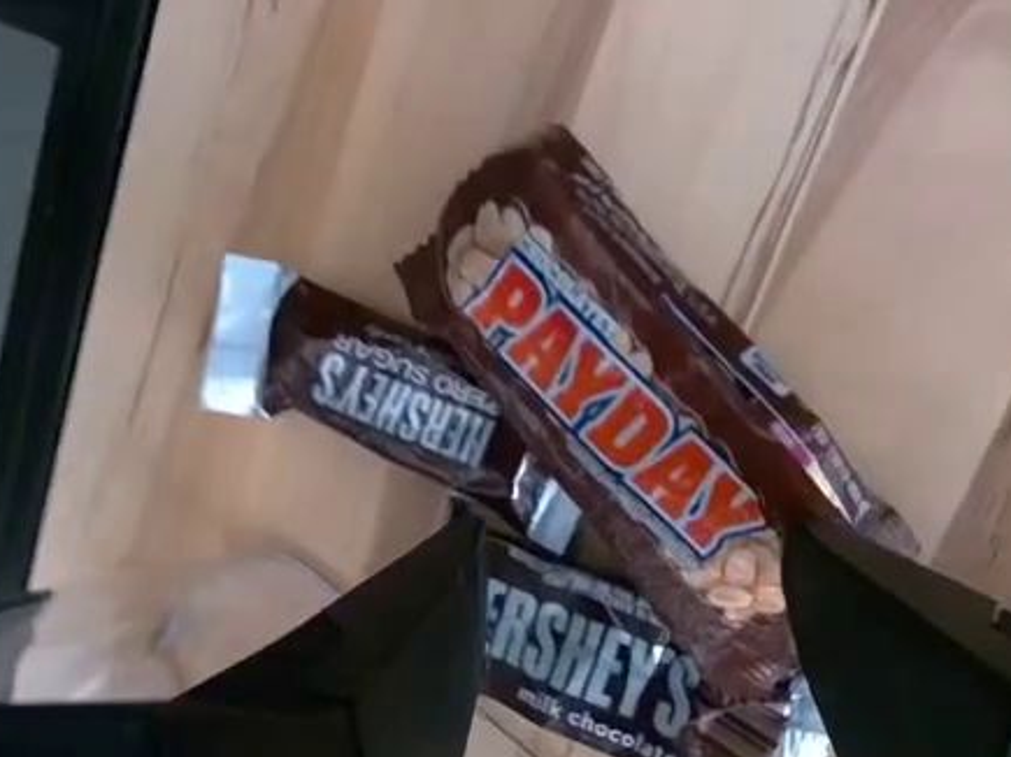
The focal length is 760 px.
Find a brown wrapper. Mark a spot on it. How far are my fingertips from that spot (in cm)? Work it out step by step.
Where the fingertips would meet: pixel (647, 547), depth ≈ 10.9 cm
Brown wrapper: pixel (656, 414), depth ≈ 12.3 cm
Ahead = object depth - fingertip depth = 12.3 - 10.9 = 1.4 cm
Right of the fingertips ≈ 0.3 cm
Down from the fingertips ≈ -1.9 cm
Straight-line distance = √(ahead² + right² + down²) = √(1.4² + 0.3² + (-1.9)²) = 2.4 cm
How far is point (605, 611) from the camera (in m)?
0.138
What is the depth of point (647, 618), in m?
0.136
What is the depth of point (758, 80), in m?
0.130
